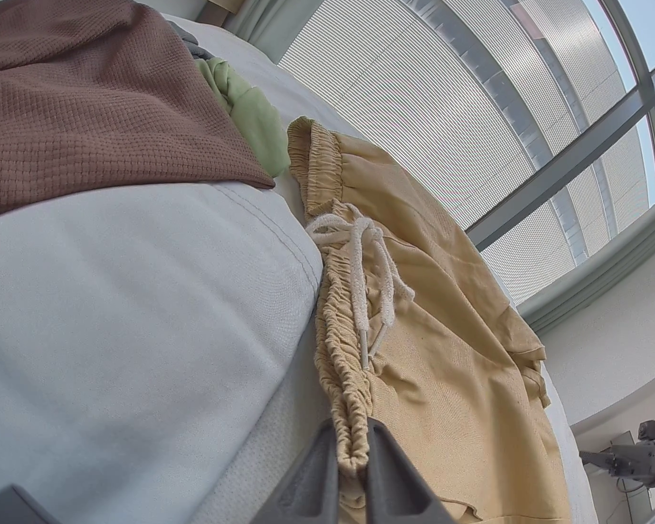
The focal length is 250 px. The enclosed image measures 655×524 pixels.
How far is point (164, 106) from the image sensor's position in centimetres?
10.3

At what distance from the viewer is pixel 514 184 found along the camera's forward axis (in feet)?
3.72

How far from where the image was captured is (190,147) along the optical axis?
0.316ft

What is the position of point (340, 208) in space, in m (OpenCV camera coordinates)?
(0.009, -0.037, 0.170)

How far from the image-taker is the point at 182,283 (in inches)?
2.65

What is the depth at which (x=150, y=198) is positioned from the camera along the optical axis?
73mm

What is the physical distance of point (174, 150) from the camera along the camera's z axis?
0.286 ft

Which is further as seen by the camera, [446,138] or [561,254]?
[561,254]

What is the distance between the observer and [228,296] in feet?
0.26

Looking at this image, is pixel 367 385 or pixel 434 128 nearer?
pixel 367 385

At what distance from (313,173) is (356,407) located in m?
0.18

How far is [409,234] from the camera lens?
0.664ft

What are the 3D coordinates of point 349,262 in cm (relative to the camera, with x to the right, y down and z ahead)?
(1.2, 0.0, 13.4)

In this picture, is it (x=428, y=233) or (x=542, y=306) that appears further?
(x=542, y=306)

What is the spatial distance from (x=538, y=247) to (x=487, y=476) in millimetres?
1663

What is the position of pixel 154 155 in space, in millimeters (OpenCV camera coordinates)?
(-64, -41, 79)

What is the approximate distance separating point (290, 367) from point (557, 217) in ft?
5.75

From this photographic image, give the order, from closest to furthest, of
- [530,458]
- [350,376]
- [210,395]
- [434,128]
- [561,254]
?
[210,395]
[350,376]
[530,458]
[434,128]
[561,254]

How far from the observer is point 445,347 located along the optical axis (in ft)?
0.58

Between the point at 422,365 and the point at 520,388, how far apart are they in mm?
150

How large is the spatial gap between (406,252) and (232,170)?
0.455ft

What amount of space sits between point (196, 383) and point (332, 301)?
67 millimetres

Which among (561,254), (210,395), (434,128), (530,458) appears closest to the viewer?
(210,395)
